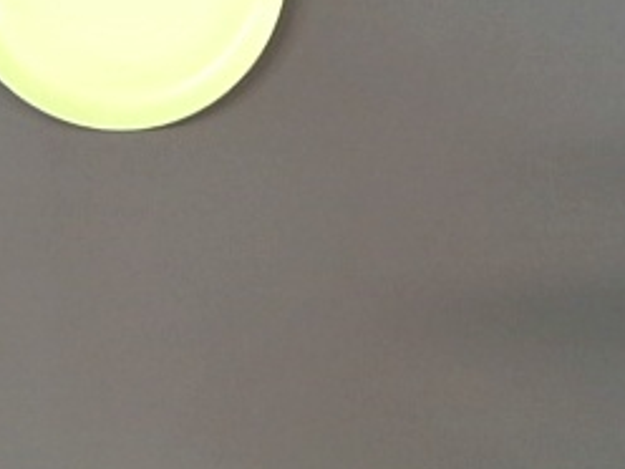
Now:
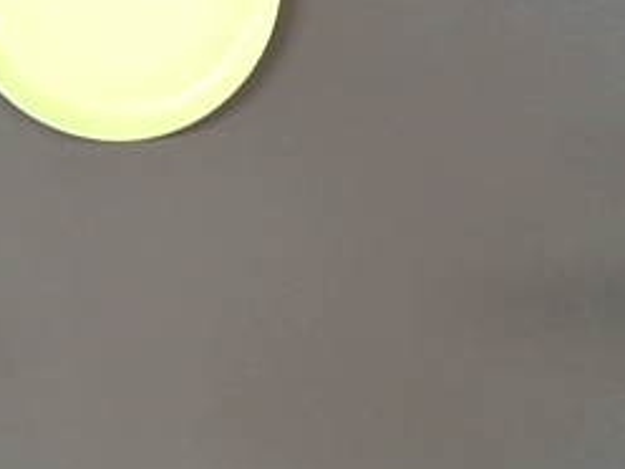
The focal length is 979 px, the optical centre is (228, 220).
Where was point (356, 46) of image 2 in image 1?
[354, 48]
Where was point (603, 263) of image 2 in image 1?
[581, 274]
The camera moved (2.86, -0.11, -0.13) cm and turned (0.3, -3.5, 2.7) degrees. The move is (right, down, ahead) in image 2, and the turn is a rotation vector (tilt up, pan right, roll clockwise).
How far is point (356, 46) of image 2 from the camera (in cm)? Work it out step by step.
Match in image 1: (354, 48)
Lens distortion: small
With the camera's turn undone = (354, 48) rotated by (-0.3, 3.5, -2.7) degrees = (407, 44)
Shift in x = 407 - 356 = 51 px
Pixels from centre = 407 - 228 = 179 px
Depth = (focal length × move right - pixels from centre × move ahead) / shift = (979 × 2.86 - 179 × (-0.13)) / 51 = (2799.94 - (-23.27)) / 51 = 2823.21 / 51 = 55.4 cm
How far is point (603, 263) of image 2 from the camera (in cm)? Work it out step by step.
Match in image 1: (581, 274)
Lens distortion: small
With the camera's turn undone = (581, 274) rotated by (-0.3, 3.5, -2.7) degrees = (653, 262)
Shift in x = 653 - 603 = 50 px
Pixels from centre = 653 - 228 = 425 px
Depth = (focal length × move right - pixels from centre × move ahead) / shift = (979 × 2.86 - 425 × (-0.13)) / 50 = (2799.94 - (-55.25)) / 50 = 2855.19 / 50 = 57.1 cm
